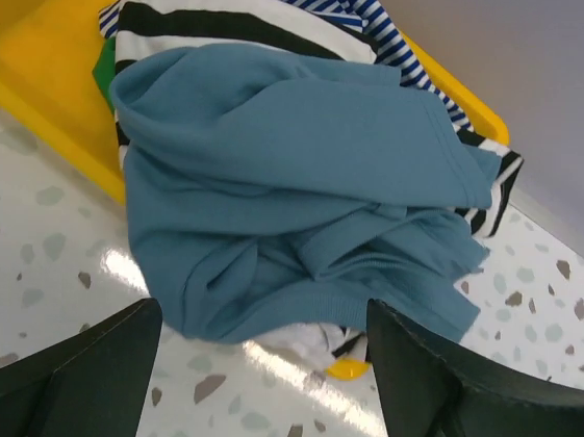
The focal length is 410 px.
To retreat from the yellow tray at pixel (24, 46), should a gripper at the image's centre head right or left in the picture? Right
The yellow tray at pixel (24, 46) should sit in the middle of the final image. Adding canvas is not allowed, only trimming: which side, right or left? Right
